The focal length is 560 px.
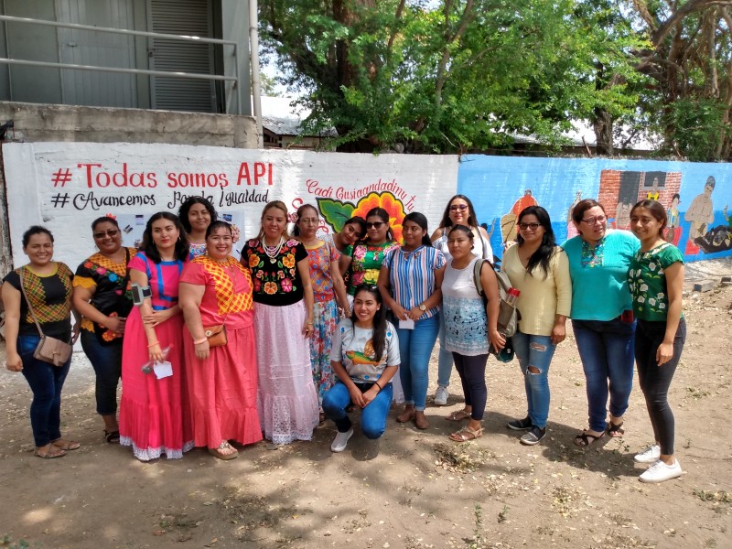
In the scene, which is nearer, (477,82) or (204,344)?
(204,344)

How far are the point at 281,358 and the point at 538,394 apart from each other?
6.15 feet

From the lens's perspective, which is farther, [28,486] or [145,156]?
[145,156]

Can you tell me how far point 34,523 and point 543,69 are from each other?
924 centimetres

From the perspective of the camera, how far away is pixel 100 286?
3.68 meters

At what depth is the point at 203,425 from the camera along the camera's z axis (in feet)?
12.3

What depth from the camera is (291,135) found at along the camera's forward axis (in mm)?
14305

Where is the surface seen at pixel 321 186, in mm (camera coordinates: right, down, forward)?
(-559, -1111, 7055)

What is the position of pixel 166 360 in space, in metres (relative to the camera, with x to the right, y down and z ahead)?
(-1.30, 0.56, 3.66)

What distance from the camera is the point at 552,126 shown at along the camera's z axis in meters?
10.4

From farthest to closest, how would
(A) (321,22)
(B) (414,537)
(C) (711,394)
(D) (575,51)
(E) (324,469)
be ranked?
1. (D) (575,51)
2. (A) (321,22)
3. (C) (711,394)
4. (E) (324,469)
5. (B) (414,537)

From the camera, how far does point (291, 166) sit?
6809 mm

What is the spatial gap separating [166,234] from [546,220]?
250 centimetres

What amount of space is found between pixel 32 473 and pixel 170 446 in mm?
846

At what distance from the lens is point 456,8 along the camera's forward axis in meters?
8.78

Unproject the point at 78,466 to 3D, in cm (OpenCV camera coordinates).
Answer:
(-189, 126, 368)

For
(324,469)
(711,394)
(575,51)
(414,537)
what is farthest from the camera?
(575,51)

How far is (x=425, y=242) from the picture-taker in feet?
13.9

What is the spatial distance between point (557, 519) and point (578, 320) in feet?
4.38

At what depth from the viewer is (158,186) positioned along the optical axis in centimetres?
610

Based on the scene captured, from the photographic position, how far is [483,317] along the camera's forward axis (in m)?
3.99

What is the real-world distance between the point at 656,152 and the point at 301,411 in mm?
13984
